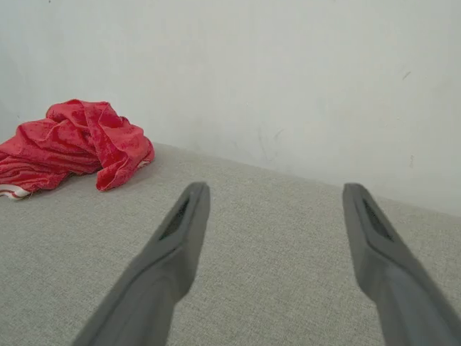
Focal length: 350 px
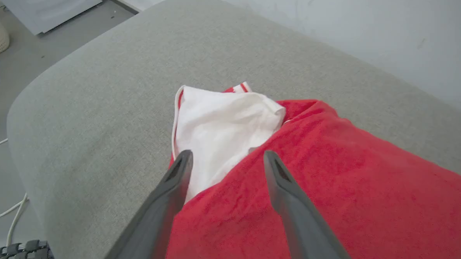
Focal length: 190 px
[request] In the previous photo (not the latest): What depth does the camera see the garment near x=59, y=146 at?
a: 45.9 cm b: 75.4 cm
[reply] a: 45.9 cm
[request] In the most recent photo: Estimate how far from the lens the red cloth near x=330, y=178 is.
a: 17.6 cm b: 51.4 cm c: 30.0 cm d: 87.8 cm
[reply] a: 17.6 cm
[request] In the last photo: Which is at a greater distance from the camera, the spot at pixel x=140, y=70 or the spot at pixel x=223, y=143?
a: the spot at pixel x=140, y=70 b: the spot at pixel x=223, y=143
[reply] a: the spot at pixel x=140, y=70
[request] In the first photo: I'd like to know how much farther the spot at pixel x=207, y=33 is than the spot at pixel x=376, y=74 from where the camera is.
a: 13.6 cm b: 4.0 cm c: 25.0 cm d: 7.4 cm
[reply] a: 13.6 cm
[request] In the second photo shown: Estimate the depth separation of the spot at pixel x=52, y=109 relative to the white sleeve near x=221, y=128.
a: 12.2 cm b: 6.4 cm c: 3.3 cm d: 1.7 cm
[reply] b: 6.4 cm
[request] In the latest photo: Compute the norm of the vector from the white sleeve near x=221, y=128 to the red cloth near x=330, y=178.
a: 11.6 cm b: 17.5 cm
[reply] a: 11.6 cm
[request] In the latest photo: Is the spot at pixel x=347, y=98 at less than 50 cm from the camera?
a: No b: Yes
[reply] b: Yes
